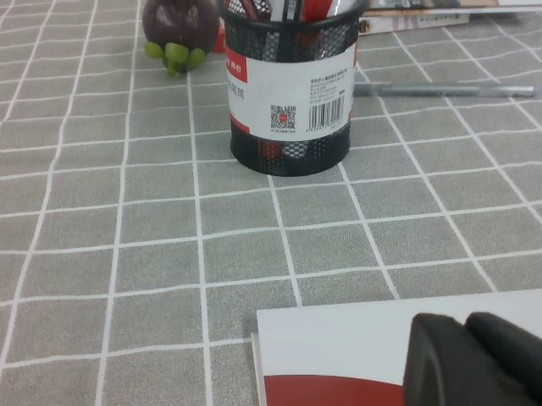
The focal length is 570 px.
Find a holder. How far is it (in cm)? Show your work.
Location: (290, 96)
Opposite edges: (227, 88), (353, 88)
Size in pixels = 353 - 227 = 126 px
Actual size: about 7.8 cm
Distance = focal length * actual size / size in pixels = 570 * 7.8 / 126 = 35.3 cm
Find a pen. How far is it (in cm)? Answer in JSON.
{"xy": [442, 92], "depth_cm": 44.0}
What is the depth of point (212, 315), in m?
0.29
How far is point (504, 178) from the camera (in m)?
0.36
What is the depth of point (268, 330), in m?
0.27
